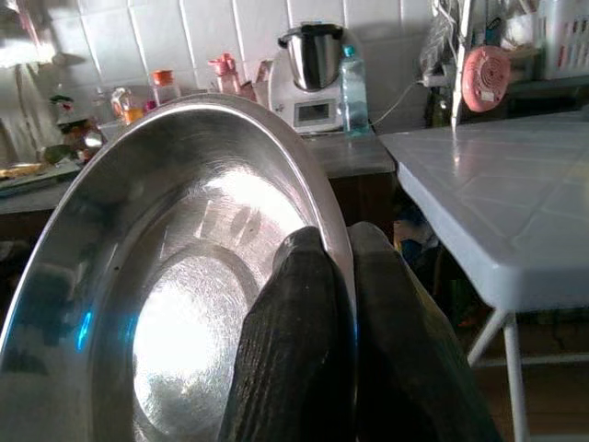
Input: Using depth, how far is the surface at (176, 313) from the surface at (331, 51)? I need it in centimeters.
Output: 111.1
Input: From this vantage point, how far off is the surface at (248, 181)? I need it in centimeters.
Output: 14.4
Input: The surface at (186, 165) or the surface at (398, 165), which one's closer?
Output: surface at (186, 165)
